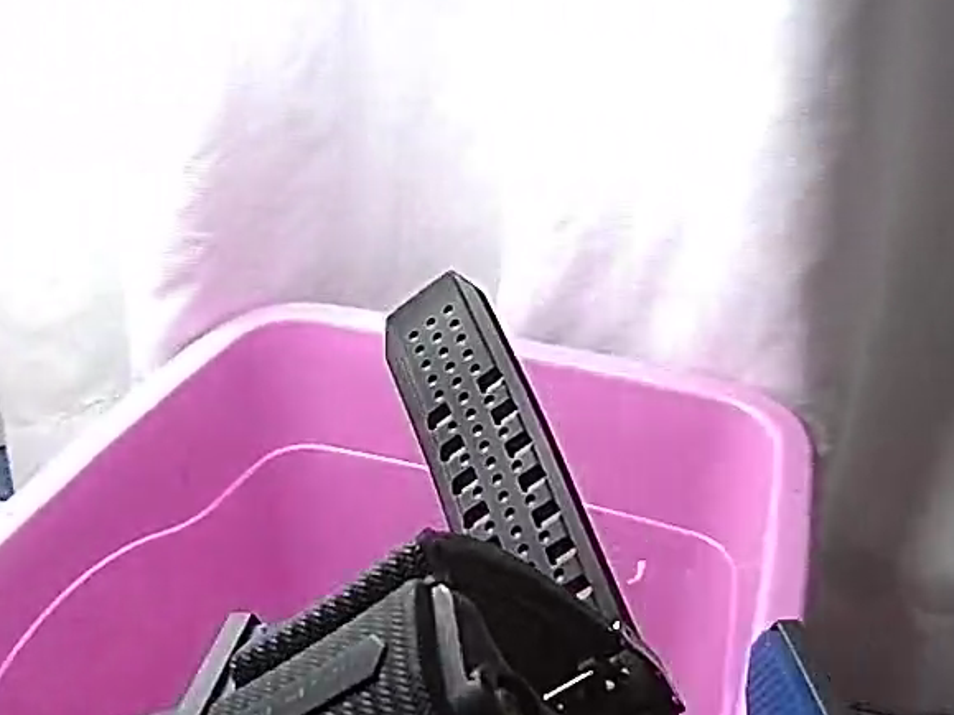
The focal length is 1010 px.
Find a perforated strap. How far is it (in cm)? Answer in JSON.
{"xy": [500, 465], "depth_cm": 15.6}
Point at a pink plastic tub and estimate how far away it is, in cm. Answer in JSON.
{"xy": [121, 564], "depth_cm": 35.9}
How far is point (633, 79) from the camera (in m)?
0.347
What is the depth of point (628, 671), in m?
0.118
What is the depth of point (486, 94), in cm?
43.3
